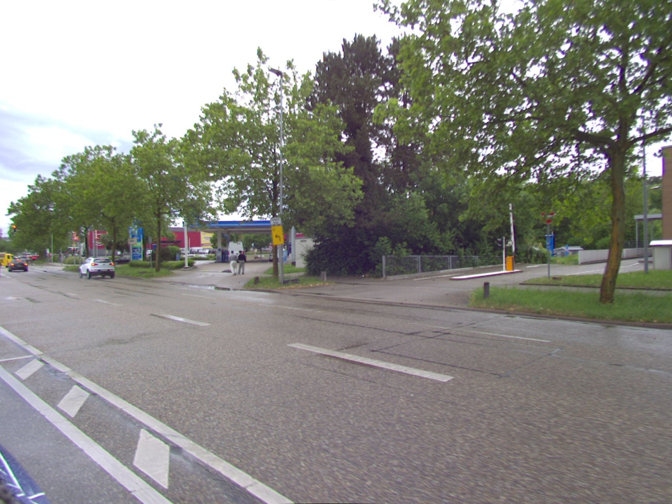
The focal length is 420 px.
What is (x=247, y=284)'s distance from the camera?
23.7 m

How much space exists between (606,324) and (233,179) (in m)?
18.0

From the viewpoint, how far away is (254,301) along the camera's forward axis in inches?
601

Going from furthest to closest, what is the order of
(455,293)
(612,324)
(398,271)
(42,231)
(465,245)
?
(42,231) → (465,245) → (398,271) → (455,293) → (612,324)

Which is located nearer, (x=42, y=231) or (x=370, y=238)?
(x=370, y=238)

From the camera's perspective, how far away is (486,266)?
2897 centimetres

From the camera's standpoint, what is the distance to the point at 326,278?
842 inches

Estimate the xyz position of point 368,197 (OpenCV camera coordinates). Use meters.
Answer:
(2.02, -3.23, 25.42)

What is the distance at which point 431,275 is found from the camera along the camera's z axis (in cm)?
2481

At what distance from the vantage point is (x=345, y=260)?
2491 cm

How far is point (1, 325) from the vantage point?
992 cm

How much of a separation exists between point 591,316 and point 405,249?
15459 millimetres

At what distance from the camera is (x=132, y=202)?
2967 centimetres

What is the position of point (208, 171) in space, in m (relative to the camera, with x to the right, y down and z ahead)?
(-5.94, -3.64, 19.61)

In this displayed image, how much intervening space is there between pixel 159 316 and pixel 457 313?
806 cm

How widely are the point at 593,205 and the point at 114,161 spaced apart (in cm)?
3032

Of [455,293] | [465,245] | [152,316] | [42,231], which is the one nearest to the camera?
[152,316]

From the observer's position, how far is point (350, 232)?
80.8 feet

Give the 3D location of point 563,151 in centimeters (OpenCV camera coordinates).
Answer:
(783, -335, 1443)

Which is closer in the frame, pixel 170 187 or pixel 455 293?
pixel 455 293

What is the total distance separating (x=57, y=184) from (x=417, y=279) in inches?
1853

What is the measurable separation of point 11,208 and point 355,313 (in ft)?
170

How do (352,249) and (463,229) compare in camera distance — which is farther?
(463,229)
